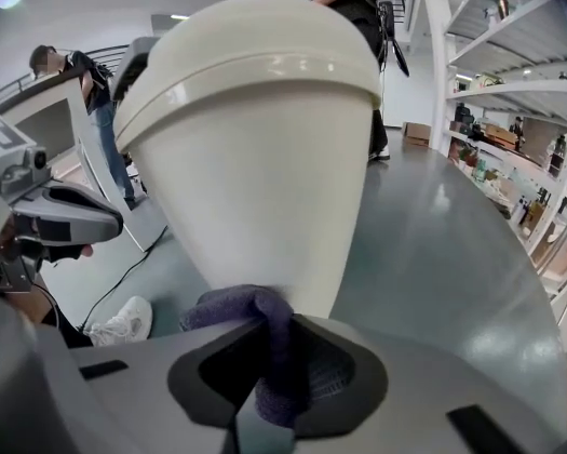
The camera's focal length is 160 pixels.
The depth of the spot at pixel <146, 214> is 945 millimeters.
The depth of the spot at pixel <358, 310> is 316 millimeters.
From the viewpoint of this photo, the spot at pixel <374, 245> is 473 millimeters away.
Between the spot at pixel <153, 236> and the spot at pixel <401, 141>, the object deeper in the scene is the spot at pixel <401, 141>.
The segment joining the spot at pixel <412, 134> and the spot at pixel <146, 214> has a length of 3199 millimeters.
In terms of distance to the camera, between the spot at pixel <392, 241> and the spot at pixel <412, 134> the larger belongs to the spot at pixel <412, 134>.
